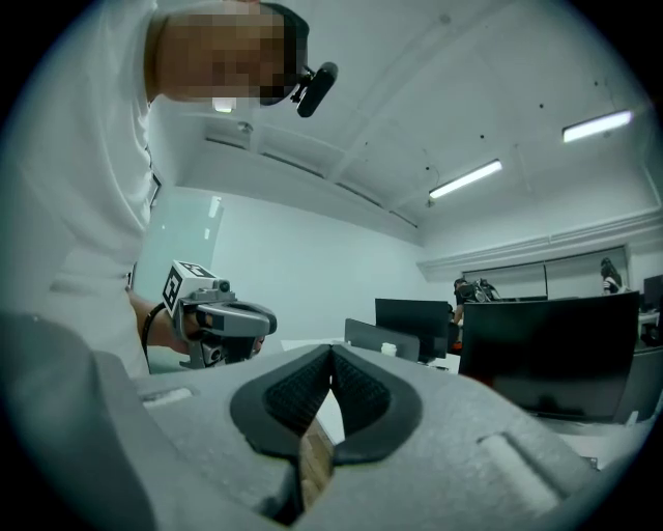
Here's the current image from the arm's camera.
Query: In this image, which is closer: the surface at 321,139 or the surface at 406,200? Reply in plain English.
Result: The surface at 321,139 is closer.
Query: What distance separates the surface at 279,263 from the camera? Reply in plain English.
Result: The surface at 279,263 sits about 2.04 meters away.
Query: distance from camera to the surface at 330,318? Reply in plain English.
Result: Approximately 2.26 meters.
Query: What's the front-to-back distance from the surface at 269,134 to the surface at 304,157, relative to the camera? Reply in plain English.
Result: 0.51 meters.
Query: Say whether the surface at 268,249 is located less than 3 meters from the camera that shot this. Yes or no?
Result: Yes.
